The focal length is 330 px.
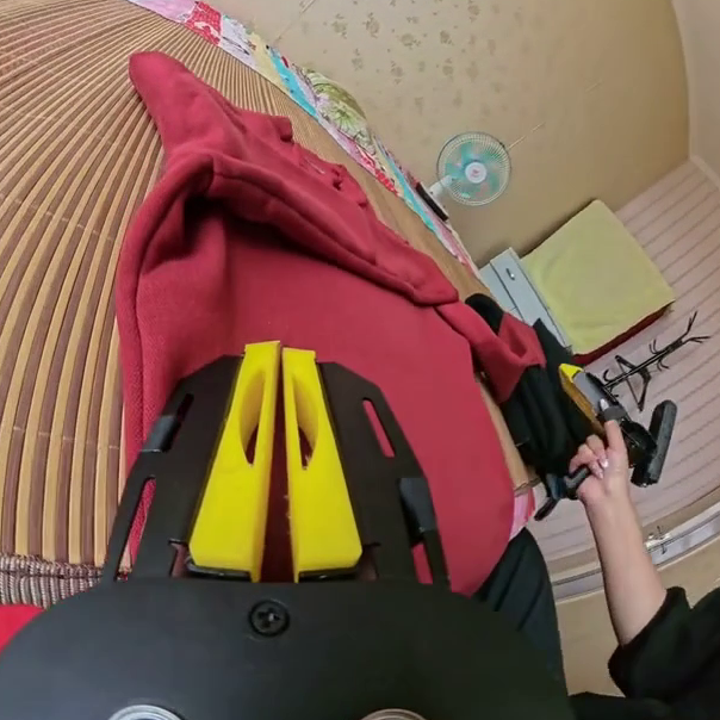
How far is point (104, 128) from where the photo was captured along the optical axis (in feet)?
0.605

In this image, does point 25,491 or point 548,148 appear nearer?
point 25,491

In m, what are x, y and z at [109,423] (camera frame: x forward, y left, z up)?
(0.115, 0.106, -0.029)

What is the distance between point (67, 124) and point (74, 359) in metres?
0.216

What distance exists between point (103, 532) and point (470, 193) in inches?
85.05

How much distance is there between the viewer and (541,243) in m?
2.808

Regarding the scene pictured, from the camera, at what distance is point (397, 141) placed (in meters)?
1.765

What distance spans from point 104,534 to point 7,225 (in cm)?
16.6

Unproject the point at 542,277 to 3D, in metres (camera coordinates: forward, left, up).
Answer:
(2.756, -1.651, 0.708)

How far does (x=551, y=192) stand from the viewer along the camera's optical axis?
235.5 cm

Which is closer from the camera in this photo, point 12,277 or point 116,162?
point 12,277

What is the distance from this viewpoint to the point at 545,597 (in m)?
0.473

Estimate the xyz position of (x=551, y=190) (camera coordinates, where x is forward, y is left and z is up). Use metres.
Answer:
(2.329, -1.608, 1.323)

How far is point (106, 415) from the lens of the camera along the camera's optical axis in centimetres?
11.6

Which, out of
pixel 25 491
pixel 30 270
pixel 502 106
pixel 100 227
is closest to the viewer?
pixel 25 491

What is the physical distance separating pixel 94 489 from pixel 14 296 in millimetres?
98

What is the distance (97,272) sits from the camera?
139 millimetres

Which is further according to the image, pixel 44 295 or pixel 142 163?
pixel 142 163

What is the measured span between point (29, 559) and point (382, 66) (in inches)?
81.06

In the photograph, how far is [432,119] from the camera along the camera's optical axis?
1681mm

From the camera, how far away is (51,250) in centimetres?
12.0

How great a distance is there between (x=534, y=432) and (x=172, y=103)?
823mm

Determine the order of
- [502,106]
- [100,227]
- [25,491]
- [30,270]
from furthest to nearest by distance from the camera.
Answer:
[502,106]
[100,227]
[30,270]
[25,491]
